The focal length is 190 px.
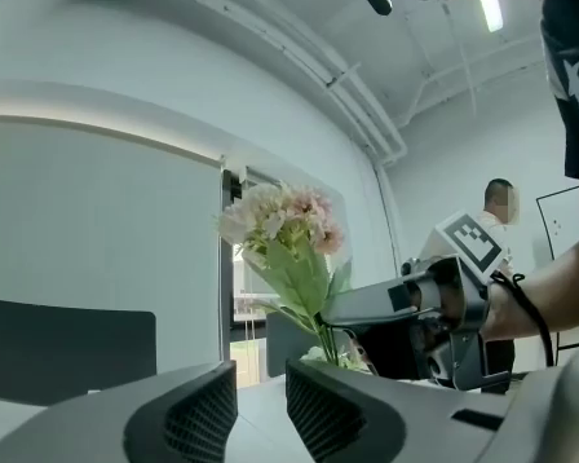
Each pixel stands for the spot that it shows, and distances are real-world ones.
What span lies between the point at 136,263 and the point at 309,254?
63.2cm

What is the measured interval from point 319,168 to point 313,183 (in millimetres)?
130

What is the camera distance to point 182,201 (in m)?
0.712

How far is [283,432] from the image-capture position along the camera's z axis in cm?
26.6

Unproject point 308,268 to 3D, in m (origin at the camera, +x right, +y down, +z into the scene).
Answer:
(0.015, 0.028, 0.146)

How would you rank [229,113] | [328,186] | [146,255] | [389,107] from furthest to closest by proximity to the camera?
[389,107]
[328,186]
[229,113]
[146,255]

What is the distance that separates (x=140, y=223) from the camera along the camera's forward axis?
1.852 ft

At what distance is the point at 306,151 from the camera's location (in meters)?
1.244

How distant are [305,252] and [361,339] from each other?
104 mm

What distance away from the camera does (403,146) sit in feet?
7.225

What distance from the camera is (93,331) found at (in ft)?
0.858

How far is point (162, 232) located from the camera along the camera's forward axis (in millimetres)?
613

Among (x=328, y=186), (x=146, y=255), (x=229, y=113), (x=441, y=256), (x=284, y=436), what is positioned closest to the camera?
(x=441, y=256)

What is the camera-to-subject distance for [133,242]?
52.9 cm

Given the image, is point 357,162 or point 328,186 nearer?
point 328,186

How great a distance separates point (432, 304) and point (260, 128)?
1.066 meters

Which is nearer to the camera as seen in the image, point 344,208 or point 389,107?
point 344,208

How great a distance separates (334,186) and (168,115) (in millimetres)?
1044

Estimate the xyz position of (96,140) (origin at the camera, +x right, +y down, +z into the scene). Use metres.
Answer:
(-0.712, -0.394, 0.519)

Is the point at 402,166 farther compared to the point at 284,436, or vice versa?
the point at 402,166

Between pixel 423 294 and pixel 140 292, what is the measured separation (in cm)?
69.7

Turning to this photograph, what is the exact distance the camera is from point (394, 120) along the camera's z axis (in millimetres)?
2230

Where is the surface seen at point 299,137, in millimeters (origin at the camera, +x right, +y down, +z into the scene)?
(72, -607, 1245)
